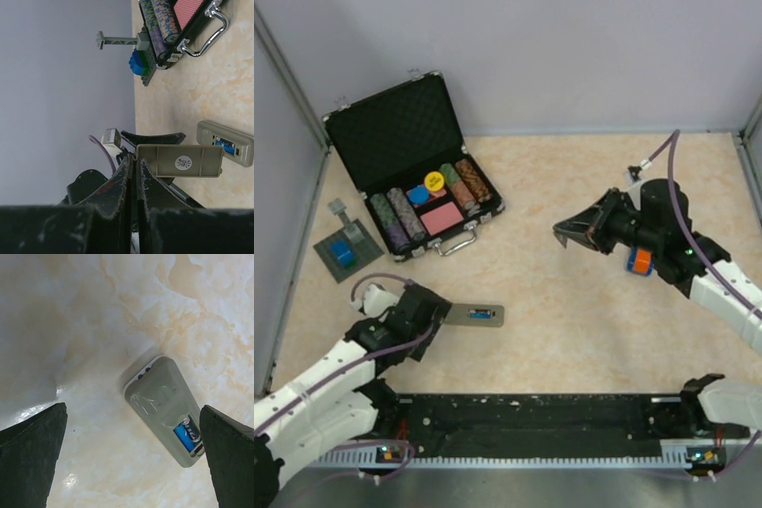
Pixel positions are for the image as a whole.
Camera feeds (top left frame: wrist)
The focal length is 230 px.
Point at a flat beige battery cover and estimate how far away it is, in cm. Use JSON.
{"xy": [180, 161], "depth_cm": 15.3}
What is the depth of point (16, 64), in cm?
65.0
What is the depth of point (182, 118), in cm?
53.4
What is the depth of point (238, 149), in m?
0.365
